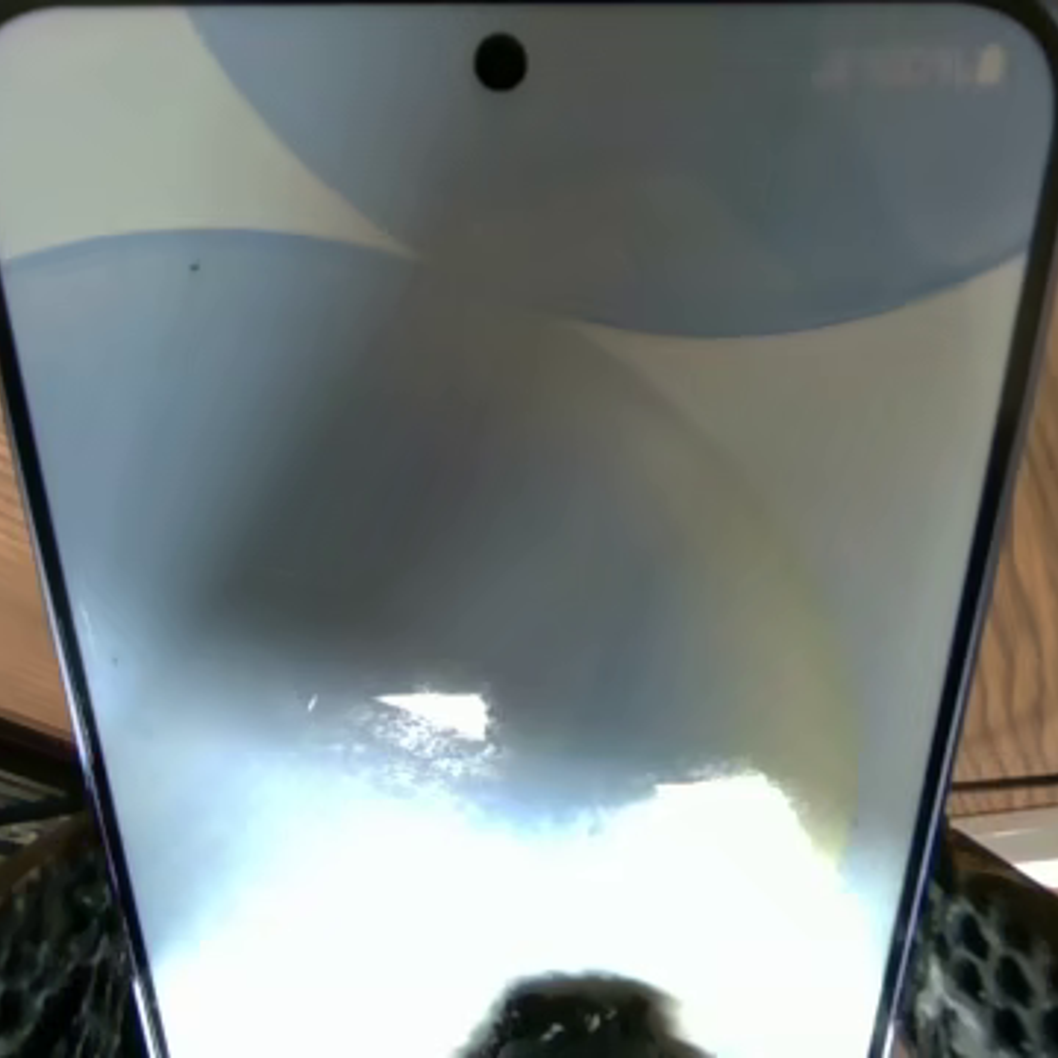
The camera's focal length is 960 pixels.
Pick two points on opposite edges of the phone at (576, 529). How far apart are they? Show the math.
True size ≈ 7.1 cm
Edge pixels: (33, 529), (997, 529)
Size in the image = 997 - 33 = 964 px
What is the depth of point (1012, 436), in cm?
6.6
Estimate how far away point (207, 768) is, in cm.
8.1
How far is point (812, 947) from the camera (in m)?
0.089
